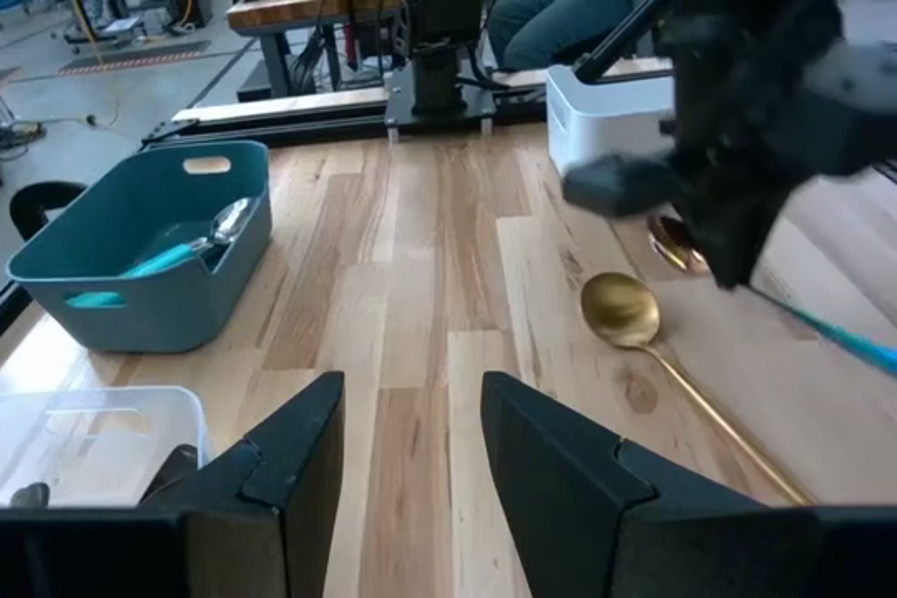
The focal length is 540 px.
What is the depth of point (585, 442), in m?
0.073
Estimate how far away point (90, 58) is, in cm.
502.7
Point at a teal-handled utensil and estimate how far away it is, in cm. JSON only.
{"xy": [92, 299], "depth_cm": 35.7}
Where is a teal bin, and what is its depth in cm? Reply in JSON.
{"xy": [147, 208], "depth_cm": 51.0}
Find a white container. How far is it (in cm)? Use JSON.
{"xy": [85, 441], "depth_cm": 33.9}
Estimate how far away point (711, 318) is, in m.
0.344
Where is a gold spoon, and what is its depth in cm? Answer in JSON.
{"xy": [620, 306], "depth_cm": 35.0}
